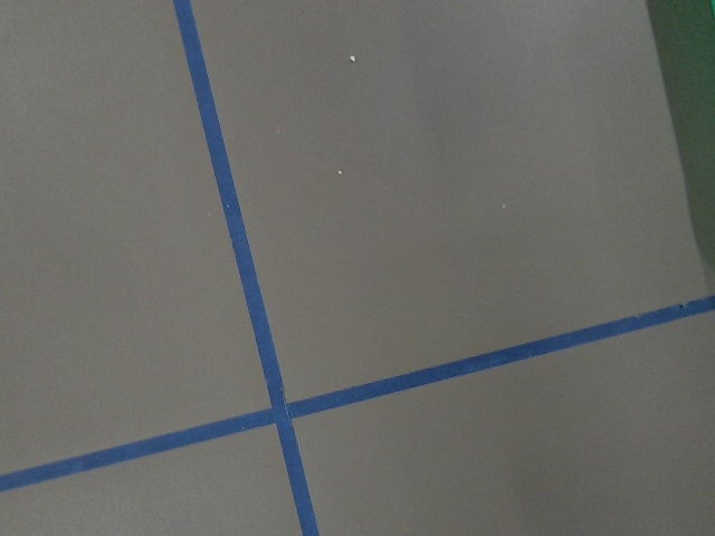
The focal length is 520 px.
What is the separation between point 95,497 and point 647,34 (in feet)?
1.499

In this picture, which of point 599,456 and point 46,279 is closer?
point 46,279

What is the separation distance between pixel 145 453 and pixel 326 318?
0.138 m

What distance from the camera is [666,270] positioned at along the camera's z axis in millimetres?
341

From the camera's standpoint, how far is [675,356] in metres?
0.342

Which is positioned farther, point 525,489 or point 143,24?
point 525,489

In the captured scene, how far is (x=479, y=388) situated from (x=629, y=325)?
0.108m

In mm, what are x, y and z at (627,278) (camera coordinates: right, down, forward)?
(176, 5, 339)

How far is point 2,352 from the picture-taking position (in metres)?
0.310

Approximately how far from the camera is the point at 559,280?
1.100ft

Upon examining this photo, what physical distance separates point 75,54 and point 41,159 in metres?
0.066

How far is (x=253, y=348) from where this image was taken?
322mm

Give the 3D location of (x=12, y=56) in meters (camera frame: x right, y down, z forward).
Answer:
(-0.205, -0.127, 0.307)

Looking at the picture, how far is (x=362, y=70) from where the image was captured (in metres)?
0.323

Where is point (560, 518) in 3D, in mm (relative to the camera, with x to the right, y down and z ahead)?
(133, 163, 339)

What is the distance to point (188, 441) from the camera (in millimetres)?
320

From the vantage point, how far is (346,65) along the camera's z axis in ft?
1.057

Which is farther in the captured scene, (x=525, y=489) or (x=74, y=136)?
(x=525, y=489)

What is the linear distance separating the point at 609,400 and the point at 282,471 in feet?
0.711

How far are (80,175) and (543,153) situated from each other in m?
0.287

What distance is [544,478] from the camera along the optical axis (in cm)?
33.7
